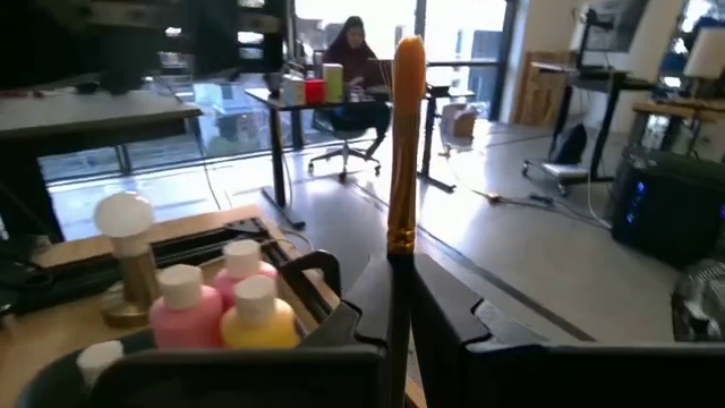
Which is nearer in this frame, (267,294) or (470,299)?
(470,299)

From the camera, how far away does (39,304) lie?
0.452m

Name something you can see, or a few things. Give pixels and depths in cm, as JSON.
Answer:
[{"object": "paintbrush", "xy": [403, 170], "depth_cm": 9.4}]

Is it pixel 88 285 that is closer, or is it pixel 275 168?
pixel 88 285

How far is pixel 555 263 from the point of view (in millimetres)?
2131

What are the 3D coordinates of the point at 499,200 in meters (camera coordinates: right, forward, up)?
(1.031, 2.920, 0.028)

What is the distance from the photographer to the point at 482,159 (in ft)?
12.643

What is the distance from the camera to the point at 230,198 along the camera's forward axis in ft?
9.082

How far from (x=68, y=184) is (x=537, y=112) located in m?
5.226

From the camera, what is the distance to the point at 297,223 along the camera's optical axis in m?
2.490

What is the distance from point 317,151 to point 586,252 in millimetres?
2572

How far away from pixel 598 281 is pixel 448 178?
157.6 cm

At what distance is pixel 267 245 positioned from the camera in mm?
583

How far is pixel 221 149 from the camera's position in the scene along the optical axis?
3573 mm

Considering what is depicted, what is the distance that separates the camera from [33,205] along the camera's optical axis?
0.734 metres

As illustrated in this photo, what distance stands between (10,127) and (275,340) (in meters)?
0.786

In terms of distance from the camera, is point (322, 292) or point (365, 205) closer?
point (322, 292)

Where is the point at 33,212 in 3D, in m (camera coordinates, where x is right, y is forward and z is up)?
(-0.675, 0.727, -0.018)
